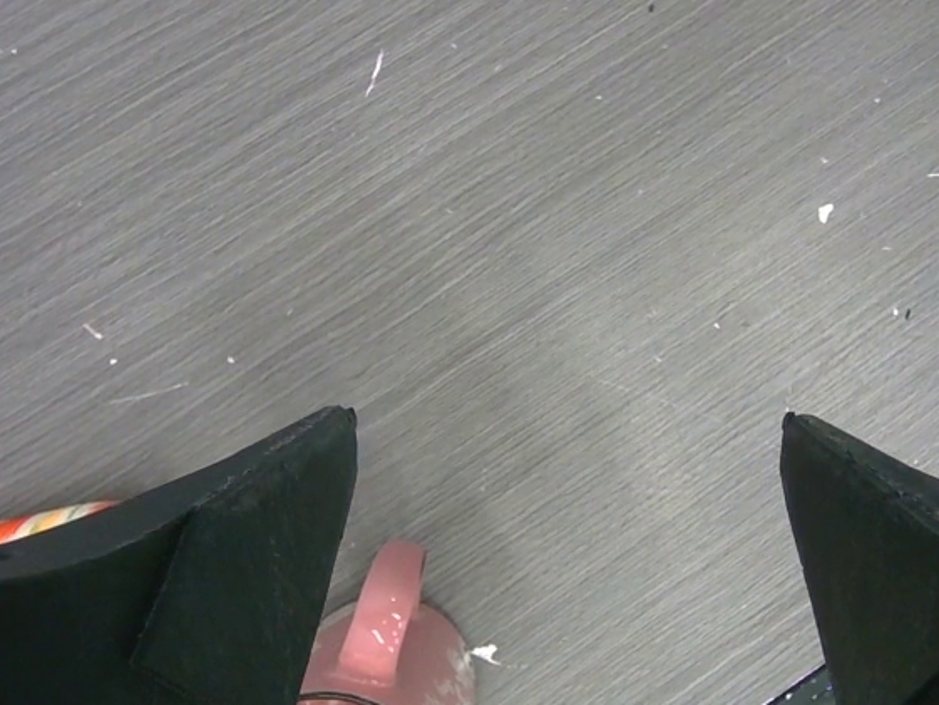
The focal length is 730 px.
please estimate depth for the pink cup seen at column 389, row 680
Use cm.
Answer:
roughly 24.2 cm
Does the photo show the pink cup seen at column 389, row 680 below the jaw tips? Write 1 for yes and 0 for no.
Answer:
1
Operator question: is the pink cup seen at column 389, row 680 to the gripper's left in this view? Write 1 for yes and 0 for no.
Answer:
1
